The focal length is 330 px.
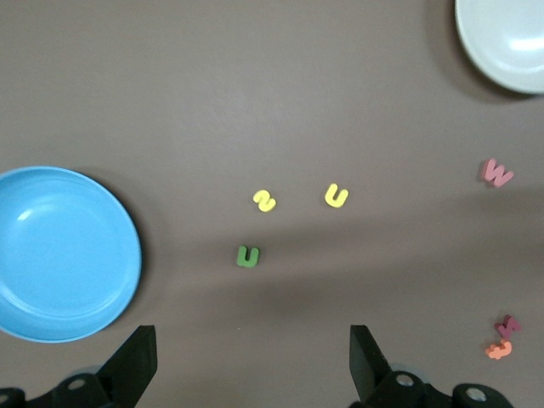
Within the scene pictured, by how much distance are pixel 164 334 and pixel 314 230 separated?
0.22 m

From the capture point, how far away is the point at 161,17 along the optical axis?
1.177 feet

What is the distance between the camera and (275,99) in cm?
37.4

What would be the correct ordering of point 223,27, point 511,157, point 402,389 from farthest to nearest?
point 511,157 → point 223,27 → point 402,389

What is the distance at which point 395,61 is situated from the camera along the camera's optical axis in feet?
1.23

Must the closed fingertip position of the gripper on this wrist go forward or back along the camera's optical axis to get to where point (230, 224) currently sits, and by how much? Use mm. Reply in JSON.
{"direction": "forward", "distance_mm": 224}

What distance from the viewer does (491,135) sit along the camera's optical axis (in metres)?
0.39

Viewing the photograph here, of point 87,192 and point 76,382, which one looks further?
point 87,192

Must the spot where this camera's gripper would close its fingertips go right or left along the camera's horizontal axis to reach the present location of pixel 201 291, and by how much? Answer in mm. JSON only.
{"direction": "left", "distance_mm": 78}

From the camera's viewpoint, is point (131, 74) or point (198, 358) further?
point (198, 358)

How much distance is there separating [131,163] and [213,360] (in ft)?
0.85

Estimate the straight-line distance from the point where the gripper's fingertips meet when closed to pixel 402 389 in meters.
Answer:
0.08

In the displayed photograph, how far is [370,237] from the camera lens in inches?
15.67

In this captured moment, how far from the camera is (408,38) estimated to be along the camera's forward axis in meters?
0.37

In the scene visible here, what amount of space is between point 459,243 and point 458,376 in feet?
0.58

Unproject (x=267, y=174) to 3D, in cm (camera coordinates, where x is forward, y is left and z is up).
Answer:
(38.3, 0.8, 3.8)

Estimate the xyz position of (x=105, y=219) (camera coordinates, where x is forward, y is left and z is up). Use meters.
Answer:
(0.374, 0.193, -0.014)

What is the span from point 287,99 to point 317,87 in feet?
0.12

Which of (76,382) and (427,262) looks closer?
(76,382)

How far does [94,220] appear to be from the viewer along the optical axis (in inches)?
14.75

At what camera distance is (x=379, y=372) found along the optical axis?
113 mm

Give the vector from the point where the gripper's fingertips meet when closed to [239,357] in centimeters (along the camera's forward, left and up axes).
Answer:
(24.4, 3.4, -12.4)

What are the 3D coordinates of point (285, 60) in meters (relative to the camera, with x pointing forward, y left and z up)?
(0.370, -0.012, 0.166)

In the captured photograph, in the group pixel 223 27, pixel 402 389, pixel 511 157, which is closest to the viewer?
pixel 402 389

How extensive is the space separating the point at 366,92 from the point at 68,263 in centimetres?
39.8

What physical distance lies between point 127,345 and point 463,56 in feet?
1.44

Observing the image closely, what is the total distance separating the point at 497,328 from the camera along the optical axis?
1.365 ft
